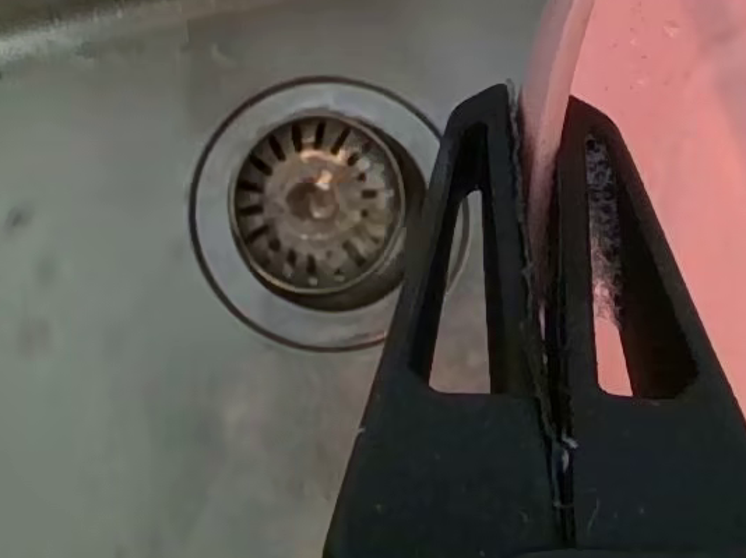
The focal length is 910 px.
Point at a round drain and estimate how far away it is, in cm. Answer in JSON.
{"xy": [320, 154], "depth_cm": 37.3}
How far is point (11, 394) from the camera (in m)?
0.32
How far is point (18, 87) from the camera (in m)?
0.35
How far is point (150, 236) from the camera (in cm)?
34.8
